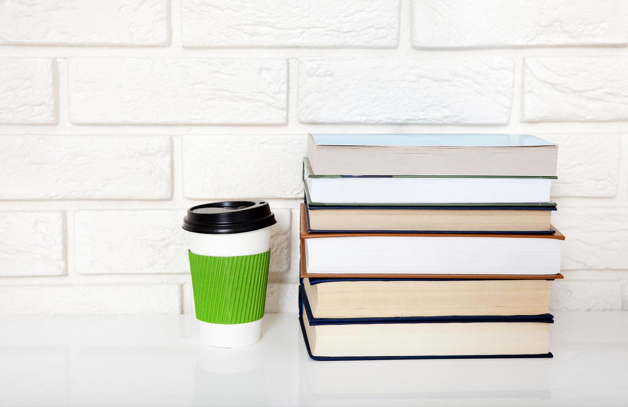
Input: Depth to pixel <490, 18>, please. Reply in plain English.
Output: Depth: 94.8 cm.
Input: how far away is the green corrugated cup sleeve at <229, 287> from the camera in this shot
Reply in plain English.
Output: Maybe 84.4 cm.
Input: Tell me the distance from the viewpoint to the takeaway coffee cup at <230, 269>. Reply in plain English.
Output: 83.8 cm from the camera.
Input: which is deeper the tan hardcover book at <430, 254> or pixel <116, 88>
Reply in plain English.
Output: I'd go with pixel <116, 88>.
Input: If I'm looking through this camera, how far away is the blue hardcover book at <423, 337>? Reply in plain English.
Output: It's about 82.7 cm away.
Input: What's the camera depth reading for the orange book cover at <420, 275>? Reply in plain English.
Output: About 81.9 cm.
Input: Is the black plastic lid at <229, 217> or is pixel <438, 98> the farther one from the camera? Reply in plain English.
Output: Pixel <438, 98>, I'd say.
